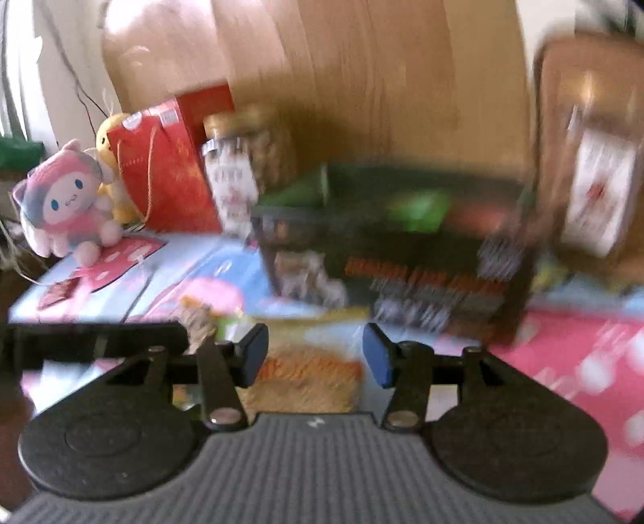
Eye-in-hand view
depth reading for the spot at pixel (381, 324) ... 7.9 inches
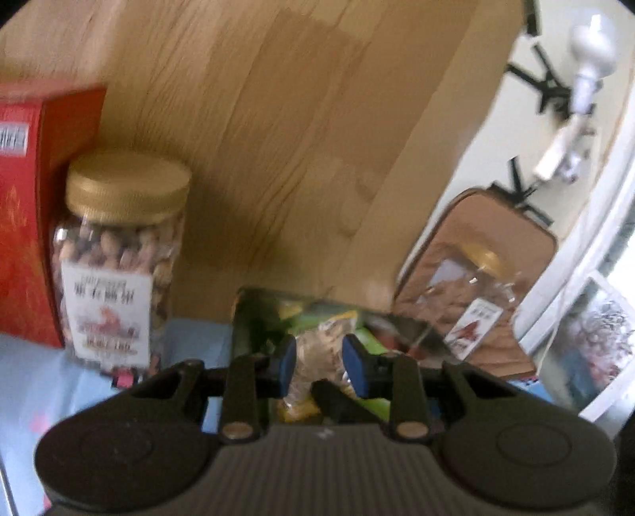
depth reading for the spot at pixel (121, 346) ... 6.5 inches
